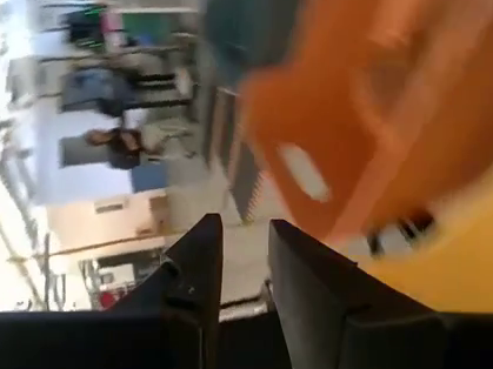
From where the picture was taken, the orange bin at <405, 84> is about 30 cm away.
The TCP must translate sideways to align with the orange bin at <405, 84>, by 14 cm right.
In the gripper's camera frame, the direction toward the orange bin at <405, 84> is up.
